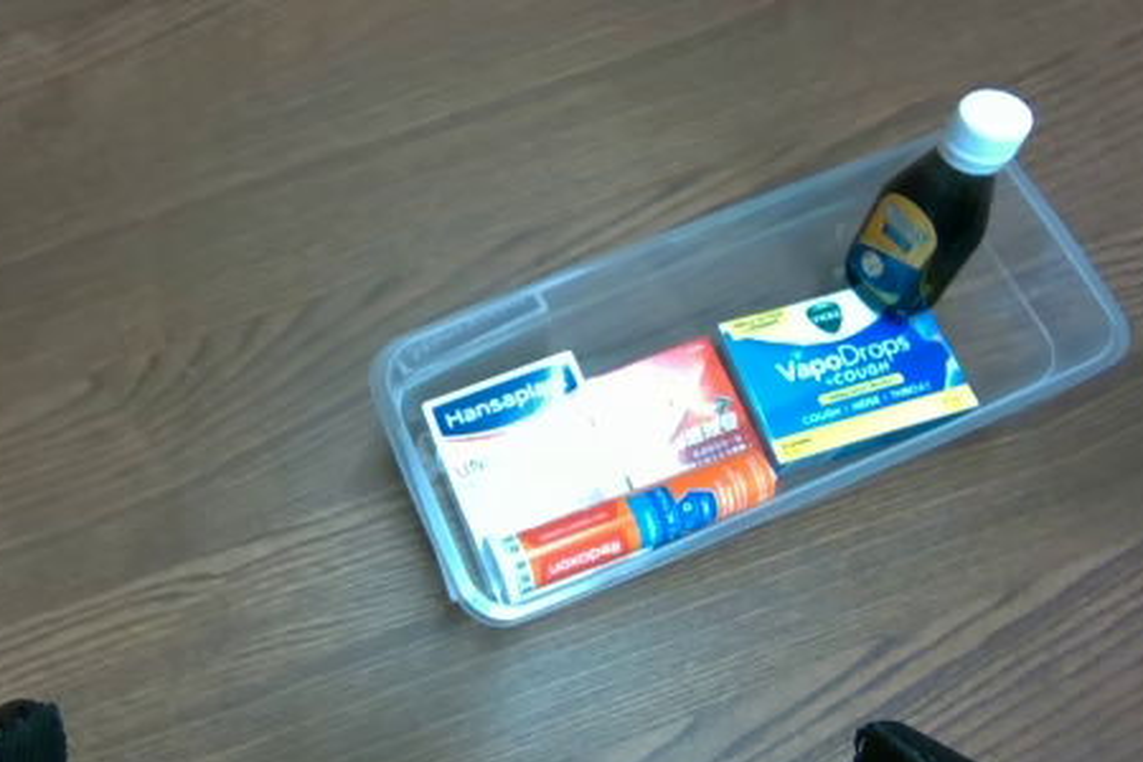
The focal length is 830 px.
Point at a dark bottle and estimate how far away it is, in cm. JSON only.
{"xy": [920, 237], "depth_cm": 38.5}
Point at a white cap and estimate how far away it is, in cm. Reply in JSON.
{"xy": [989, 128], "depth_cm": 33.9}
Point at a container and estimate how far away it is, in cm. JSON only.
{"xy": [1035, 321], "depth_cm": 39.3}
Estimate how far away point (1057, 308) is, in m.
0.380
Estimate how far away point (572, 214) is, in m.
0.490
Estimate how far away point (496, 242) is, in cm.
48.5
